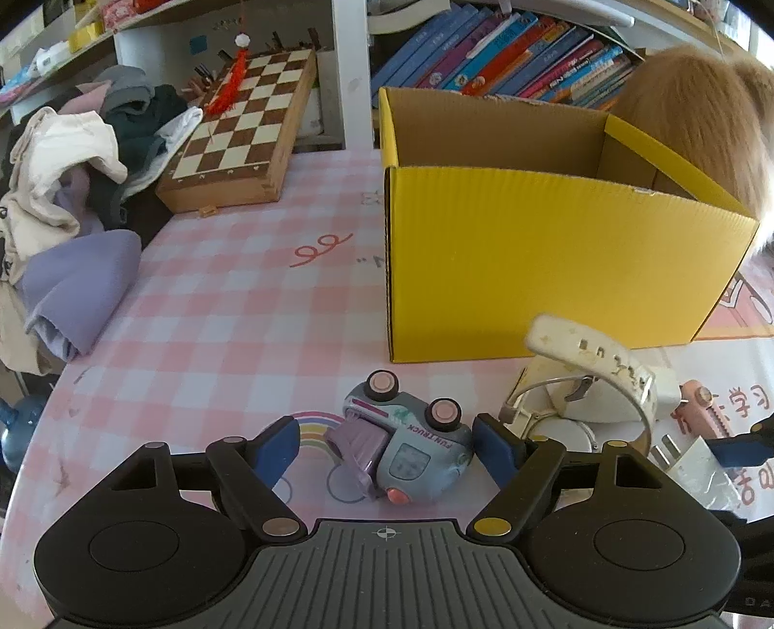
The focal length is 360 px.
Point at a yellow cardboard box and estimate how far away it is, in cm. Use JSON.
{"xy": [547, 262], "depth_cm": 15.2}
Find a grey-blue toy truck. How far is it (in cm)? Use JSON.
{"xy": [411, 448], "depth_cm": 13.4}
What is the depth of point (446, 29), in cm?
38.4
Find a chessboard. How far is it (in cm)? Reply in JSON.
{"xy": [237, 141], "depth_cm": 33.0}
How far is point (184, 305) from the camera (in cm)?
24.8
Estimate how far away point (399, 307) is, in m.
0.173
